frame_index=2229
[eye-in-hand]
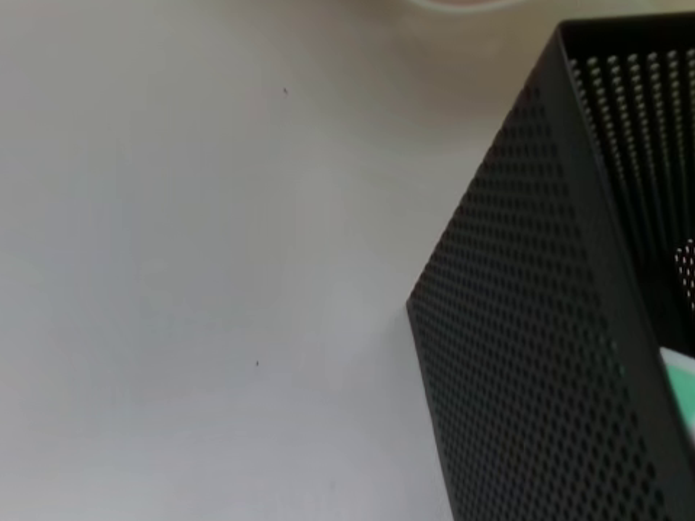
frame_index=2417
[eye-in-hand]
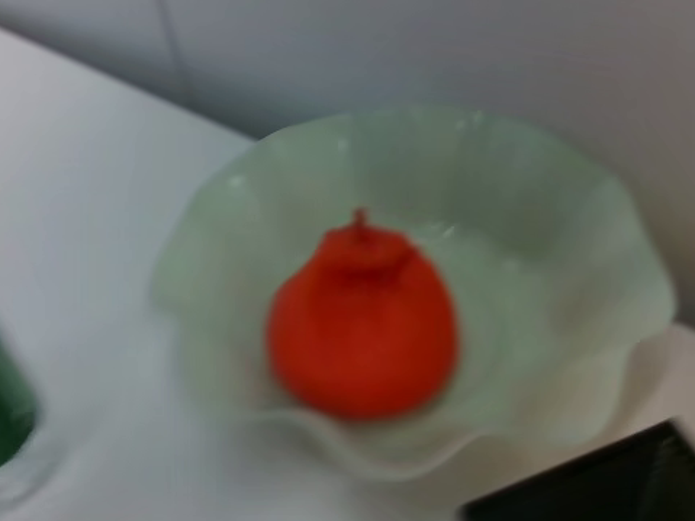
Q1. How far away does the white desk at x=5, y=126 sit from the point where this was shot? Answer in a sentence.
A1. Its depth is about 0.568 m.

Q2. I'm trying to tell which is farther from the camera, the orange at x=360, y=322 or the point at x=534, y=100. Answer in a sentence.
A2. I think the point at x=534, y=100.

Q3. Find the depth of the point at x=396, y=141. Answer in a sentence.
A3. I'd estimate 0.458 m.

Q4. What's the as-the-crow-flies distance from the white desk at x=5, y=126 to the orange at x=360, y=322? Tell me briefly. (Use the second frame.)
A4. 0.320 m

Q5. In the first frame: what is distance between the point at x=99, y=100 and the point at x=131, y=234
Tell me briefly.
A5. Somewhere around 0.040 m.

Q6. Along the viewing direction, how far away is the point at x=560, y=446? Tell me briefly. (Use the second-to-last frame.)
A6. 0.137 m, roughly.

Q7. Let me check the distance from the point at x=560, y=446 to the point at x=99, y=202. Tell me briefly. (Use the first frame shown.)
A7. 0.138 m or so.

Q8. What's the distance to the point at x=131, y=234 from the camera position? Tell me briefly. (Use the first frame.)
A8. 0.222 m, roughly.

